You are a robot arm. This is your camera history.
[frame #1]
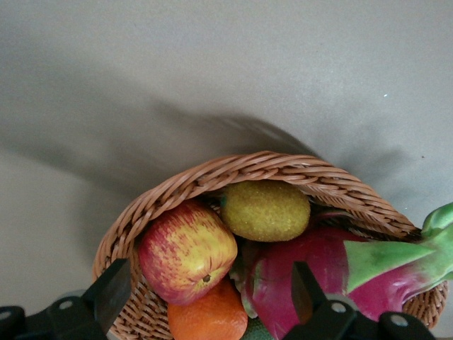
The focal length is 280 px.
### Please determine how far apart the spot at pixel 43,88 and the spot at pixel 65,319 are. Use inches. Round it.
approx. 6 inches

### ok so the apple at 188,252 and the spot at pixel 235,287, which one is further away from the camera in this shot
the spot at pixel 235,287

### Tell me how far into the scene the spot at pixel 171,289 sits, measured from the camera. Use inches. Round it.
approx. 7 inches

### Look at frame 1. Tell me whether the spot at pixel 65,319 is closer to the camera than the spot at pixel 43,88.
yes

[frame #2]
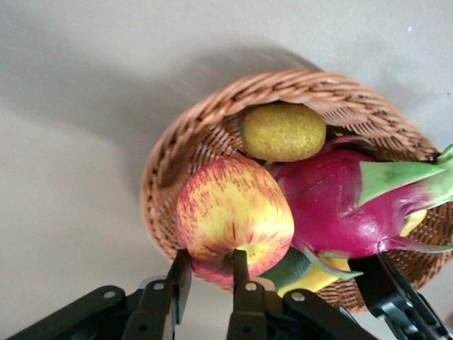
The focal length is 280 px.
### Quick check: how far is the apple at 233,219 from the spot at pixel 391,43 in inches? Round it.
approx. 9 inches

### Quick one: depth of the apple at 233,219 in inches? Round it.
approx. 6 inches

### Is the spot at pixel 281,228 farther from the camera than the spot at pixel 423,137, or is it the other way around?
the spot at pixel 423,137

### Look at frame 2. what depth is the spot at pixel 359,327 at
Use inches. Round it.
approx. 4 inches

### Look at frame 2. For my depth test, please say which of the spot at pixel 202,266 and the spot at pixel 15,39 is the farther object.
the spot at pixel 15,39

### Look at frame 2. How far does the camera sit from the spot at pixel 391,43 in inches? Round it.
approx. 9 inches

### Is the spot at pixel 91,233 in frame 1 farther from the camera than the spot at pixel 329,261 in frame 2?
yes

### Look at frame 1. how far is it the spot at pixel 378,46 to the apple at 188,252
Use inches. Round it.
approx. 8 inches

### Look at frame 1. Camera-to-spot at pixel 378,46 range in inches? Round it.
approx. 8 inches

